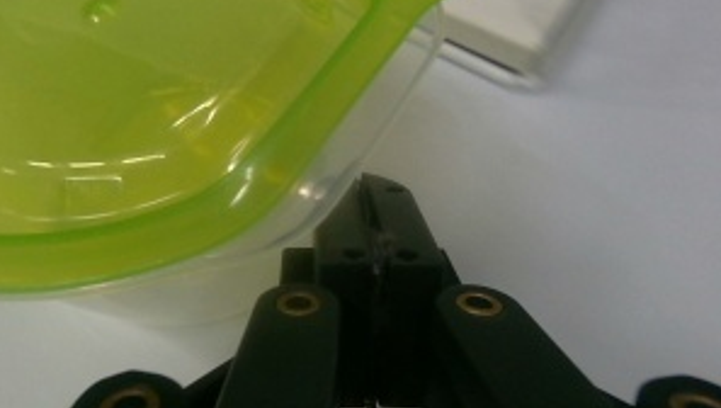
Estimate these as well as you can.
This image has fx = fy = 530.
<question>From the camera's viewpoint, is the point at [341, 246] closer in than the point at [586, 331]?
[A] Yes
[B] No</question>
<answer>A</answer>
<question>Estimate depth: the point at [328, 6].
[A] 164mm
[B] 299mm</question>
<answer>A</answer>
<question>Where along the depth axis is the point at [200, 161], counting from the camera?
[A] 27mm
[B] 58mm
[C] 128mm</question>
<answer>C</answer>
